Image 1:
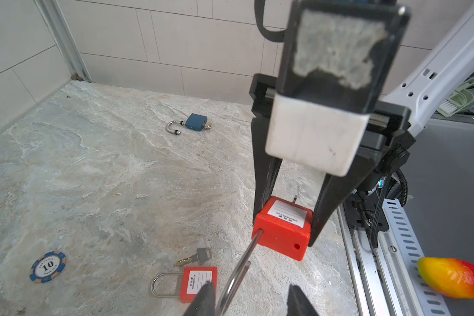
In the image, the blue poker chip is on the left.
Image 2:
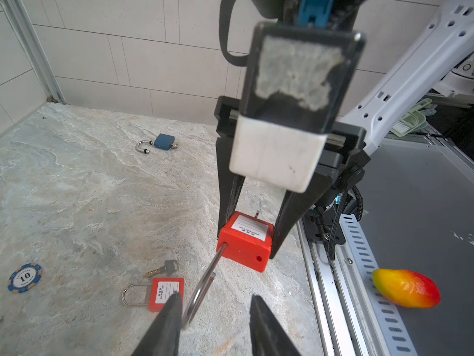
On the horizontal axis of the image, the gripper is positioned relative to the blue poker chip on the right.
